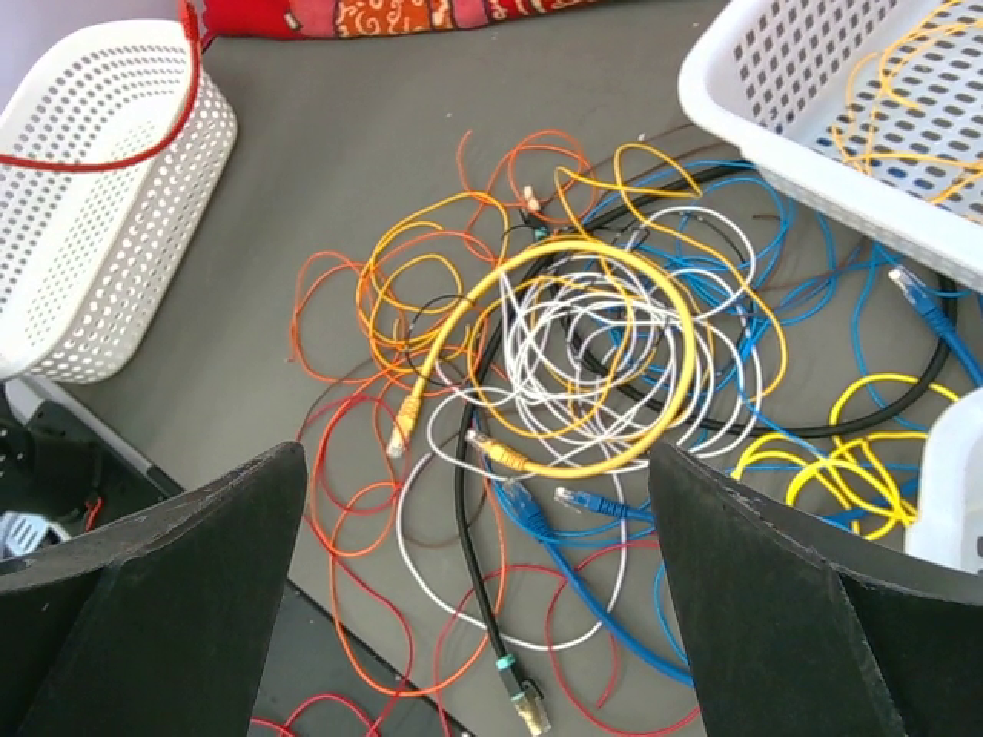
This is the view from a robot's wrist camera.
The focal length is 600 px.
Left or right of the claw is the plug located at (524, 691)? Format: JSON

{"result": "right"}

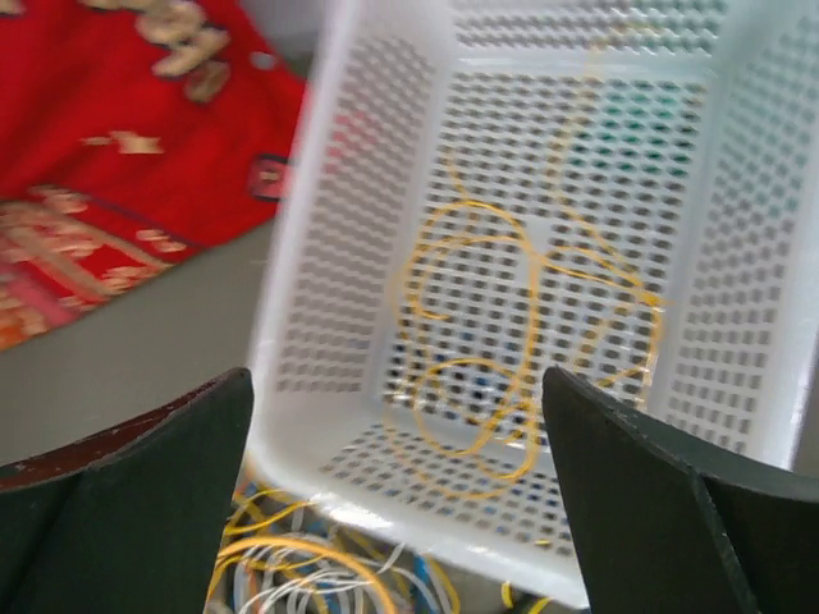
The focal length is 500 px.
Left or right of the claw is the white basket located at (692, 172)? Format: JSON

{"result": "right"}

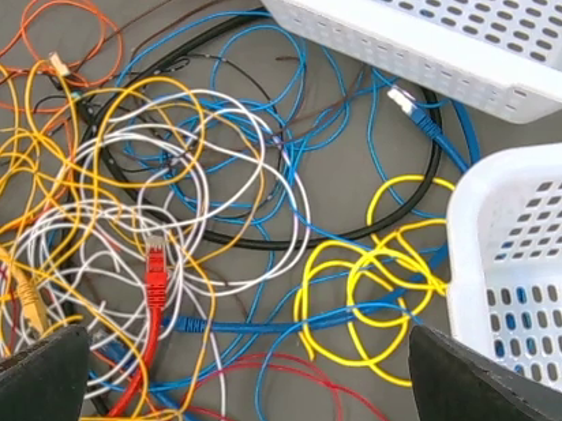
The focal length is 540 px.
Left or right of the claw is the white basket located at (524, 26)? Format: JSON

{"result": "right"}

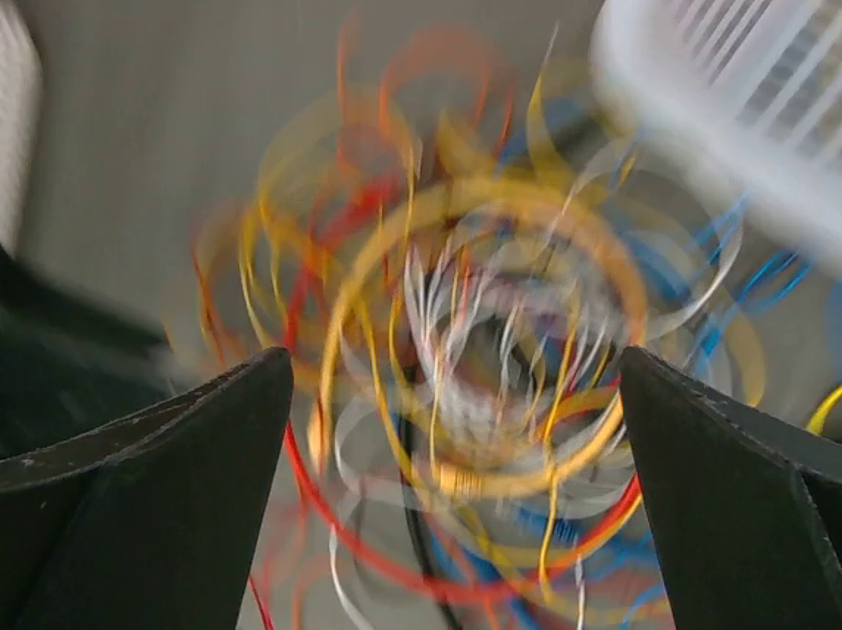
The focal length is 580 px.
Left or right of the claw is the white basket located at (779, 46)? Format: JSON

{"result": "right"}

